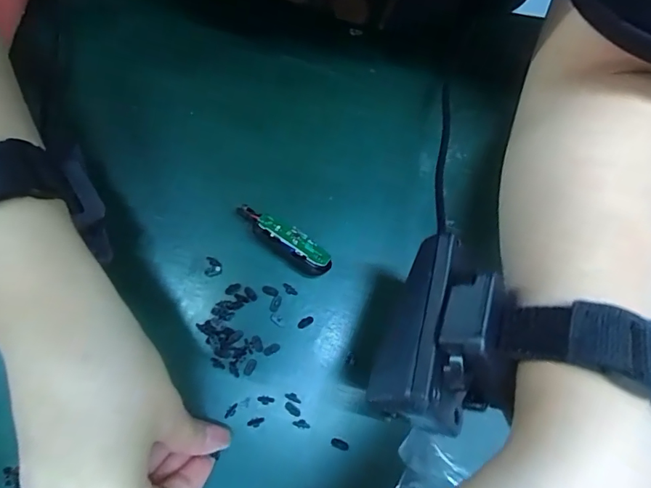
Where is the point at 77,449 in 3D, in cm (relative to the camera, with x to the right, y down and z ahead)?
(-8.4, 7.0, 14.9)

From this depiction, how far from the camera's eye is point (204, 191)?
0.264 metres

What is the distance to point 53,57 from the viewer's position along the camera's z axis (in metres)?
0.270

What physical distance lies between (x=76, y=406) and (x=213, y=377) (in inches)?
3.58

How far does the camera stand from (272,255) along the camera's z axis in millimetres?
254

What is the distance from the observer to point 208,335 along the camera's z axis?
0.789 feet

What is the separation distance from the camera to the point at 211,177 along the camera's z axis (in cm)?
26.7

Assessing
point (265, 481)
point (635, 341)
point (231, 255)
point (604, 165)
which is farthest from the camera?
point (231, 255)

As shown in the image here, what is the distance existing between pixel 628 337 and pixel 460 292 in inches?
1.87

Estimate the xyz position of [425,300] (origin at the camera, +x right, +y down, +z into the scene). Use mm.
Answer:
(35, 20, 169)

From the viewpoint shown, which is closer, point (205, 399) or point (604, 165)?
point (604, 165)

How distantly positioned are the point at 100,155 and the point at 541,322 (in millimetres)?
237

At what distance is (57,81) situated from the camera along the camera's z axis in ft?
0.874

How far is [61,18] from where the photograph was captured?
0.278 m

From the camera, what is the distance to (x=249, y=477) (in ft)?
0.745

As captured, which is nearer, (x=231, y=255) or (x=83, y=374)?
(x=83, y=374)

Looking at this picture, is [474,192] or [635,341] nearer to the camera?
[635,341]

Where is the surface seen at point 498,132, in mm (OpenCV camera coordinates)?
(97, -63, 272)

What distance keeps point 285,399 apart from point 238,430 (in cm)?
2.8

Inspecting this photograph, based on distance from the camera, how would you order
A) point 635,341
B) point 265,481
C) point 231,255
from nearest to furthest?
point 635,341 → point 265,481 → point 231,255

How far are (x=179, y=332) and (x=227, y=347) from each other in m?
0.027

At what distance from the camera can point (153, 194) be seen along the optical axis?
0.257 meters

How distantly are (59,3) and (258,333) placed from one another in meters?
0.244
